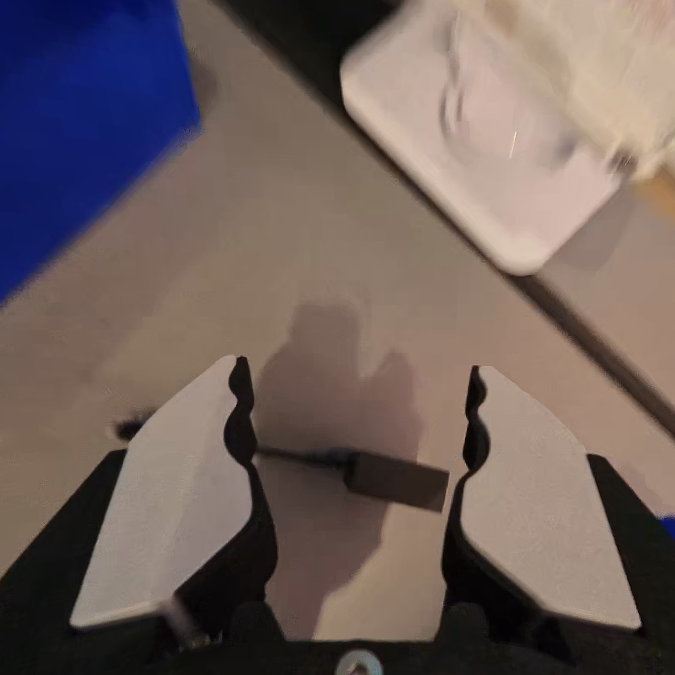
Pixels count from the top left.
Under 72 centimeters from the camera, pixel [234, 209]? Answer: yes
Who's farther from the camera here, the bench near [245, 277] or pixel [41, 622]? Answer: the bench near [245, 277]
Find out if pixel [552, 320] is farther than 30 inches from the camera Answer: no
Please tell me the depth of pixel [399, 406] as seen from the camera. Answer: 30.5 centimeters
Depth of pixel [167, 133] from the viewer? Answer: 33.2 centimeters
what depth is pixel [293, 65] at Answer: 37.3 centimeters
